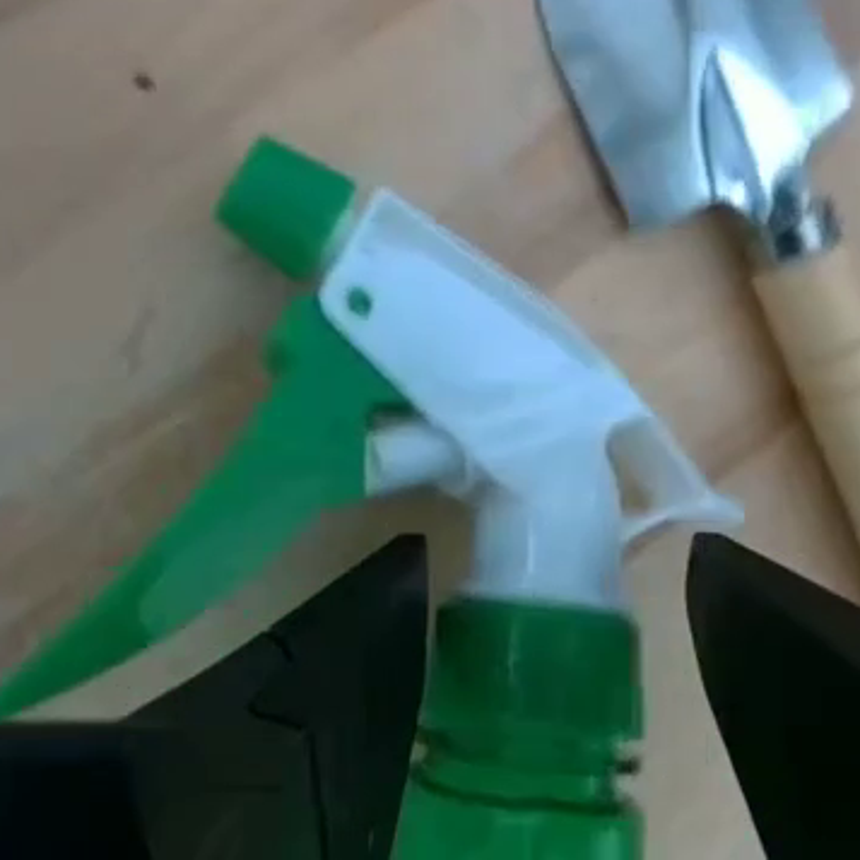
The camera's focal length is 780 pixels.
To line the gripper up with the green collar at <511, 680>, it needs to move 0.7 centimetres left.
